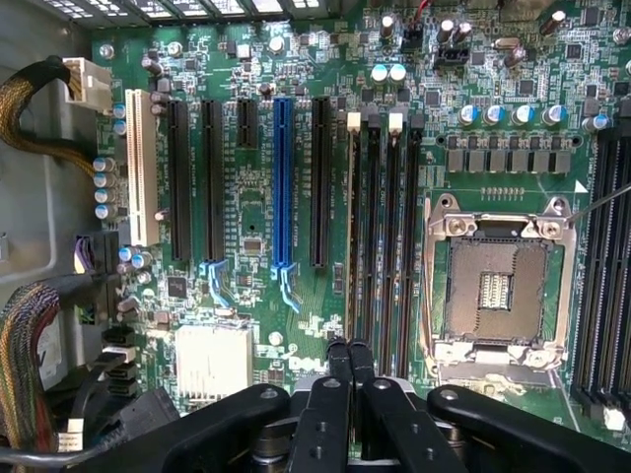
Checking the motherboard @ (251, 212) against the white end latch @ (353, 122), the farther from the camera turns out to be the motherboard.
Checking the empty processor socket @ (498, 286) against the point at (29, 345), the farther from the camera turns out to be the empty processor socket @ (498, 286).
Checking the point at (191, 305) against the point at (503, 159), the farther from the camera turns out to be the point at (191, 305).
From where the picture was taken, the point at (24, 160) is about 192 mm away.
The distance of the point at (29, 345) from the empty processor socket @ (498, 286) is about 225 mm.
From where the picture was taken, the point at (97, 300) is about 218 mm away.
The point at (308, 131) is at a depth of 212 mm.
